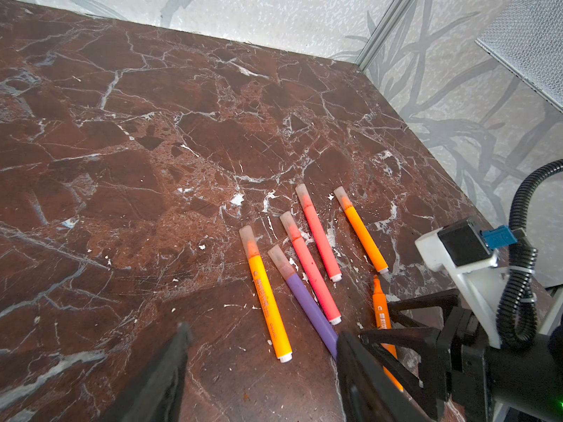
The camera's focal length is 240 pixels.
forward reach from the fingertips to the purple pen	12 cm
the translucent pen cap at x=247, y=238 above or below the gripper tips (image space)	Above
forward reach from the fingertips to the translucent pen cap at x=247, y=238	17 cm
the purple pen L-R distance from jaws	Right: 5 cm
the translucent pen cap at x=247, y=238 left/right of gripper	Left
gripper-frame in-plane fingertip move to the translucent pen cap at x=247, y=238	Left: 1 cm and down: 6 cm
